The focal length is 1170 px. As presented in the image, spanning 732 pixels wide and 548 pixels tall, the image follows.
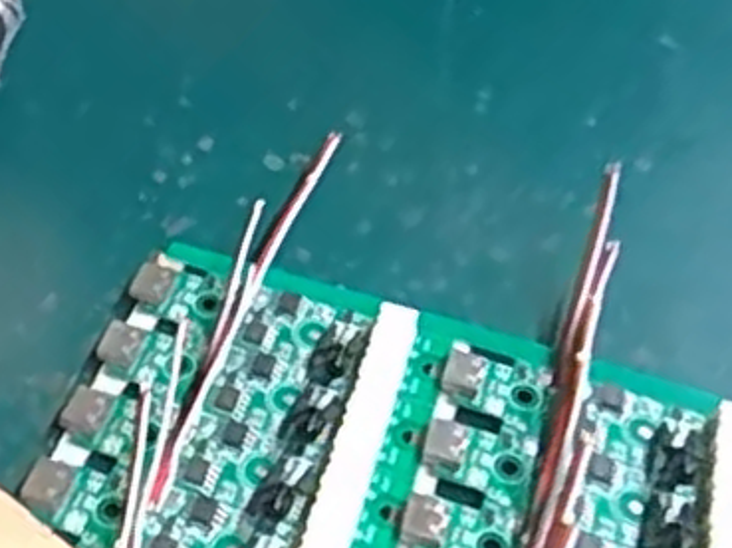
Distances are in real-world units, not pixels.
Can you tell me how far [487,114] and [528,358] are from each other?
0.235ft

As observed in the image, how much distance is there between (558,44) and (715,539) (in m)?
0.134

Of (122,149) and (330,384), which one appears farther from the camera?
(122,149)

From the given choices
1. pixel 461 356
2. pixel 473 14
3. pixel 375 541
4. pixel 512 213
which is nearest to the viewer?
pixel 375 541

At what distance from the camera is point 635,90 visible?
28.7cm

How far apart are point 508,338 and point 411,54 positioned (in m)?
0.088

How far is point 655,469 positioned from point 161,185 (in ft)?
0.379

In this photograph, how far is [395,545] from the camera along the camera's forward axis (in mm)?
206

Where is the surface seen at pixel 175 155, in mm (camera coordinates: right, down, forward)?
(-43, -27, 262)

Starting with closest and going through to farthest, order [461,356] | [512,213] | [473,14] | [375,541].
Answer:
[375,541] → [461,356] → [512,213] → [473,14]

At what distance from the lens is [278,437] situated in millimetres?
215

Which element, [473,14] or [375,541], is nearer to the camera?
[375,541]

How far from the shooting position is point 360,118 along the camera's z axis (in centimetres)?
27.4

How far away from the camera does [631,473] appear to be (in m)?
0.219

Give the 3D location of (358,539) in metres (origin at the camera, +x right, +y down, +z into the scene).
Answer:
(-0.002, 0.045, 0.205)

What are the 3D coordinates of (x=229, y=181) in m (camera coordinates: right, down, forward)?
(-0.030, -0.021, 0.259)

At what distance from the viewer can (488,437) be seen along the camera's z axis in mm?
221

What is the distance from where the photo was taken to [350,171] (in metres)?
0.265

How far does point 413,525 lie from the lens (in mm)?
206

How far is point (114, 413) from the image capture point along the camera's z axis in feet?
0.711

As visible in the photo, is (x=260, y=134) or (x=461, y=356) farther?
(x=260, y=134)

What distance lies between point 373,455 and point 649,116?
0.381 feet
